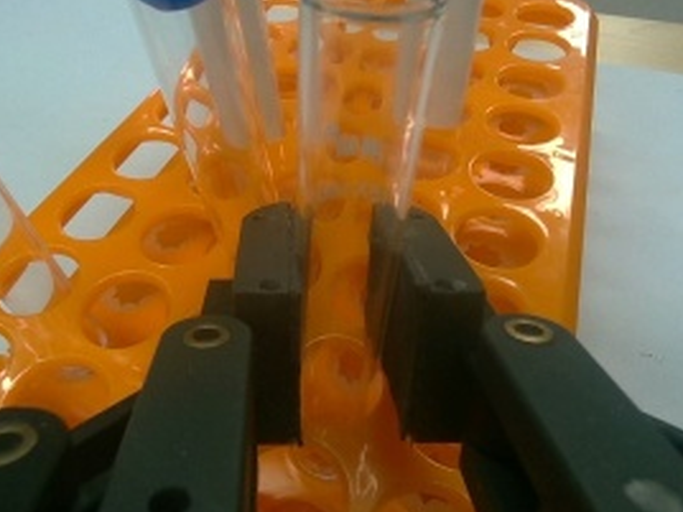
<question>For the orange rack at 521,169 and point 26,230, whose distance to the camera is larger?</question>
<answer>The orange rack at 521,169.</answer>
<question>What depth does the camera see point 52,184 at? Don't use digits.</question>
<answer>Twenty-one centimetres.</answer>
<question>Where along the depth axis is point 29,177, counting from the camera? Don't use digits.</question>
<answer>Twenty-one centimetres.</answer>
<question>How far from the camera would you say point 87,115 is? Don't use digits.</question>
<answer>Twenty-four centimetres.</answer>
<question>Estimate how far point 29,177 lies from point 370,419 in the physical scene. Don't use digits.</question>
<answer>Nineteen centimetres.</answer>
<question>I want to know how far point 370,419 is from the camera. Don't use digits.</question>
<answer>Nine centimetres.</answer>
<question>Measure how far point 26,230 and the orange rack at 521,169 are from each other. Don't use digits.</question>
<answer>Twelve centimetres.</answer>
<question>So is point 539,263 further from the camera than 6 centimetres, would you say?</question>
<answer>Yes.</answer>
